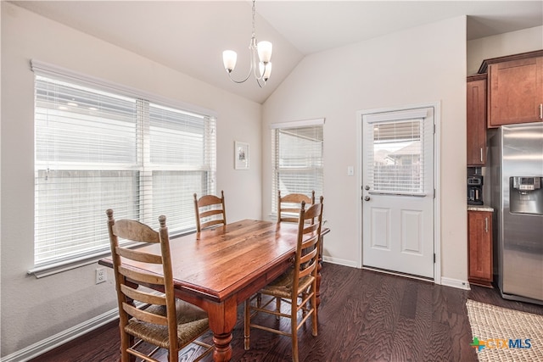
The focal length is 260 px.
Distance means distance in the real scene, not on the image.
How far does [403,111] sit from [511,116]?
1.01 meters

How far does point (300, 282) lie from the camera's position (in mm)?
1916

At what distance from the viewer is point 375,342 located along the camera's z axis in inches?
77.9

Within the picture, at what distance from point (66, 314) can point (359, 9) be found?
386 centimetres

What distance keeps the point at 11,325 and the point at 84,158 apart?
4.09ft

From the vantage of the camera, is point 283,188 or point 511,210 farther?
point 283,188

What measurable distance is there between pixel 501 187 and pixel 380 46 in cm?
212

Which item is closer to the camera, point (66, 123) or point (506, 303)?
point (66, 123)

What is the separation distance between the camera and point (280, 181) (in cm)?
426

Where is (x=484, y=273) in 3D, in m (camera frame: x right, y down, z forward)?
(2.33, 1.01, 2.88)

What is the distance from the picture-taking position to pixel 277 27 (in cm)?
312

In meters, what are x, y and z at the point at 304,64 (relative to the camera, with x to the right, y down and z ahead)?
(0.48, -1.72, 3.87)

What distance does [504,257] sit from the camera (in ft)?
8.68

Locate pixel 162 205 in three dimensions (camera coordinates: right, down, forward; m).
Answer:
(-1.18, 0.27, 2.83)

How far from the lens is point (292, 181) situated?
13.6ft

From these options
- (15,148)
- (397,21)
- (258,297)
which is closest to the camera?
(15,148)

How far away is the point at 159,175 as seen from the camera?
280 cm

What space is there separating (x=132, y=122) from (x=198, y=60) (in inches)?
39.9

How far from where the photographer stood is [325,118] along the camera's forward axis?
3723 millimetres

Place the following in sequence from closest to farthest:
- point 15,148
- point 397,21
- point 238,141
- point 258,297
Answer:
point 15,148 < point 258,297 < point 397,21 < point 238,141

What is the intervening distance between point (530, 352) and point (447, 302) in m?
0.75

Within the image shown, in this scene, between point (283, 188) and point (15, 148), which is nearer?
point (15, 148)

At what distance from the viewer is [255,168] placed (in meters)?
4.20
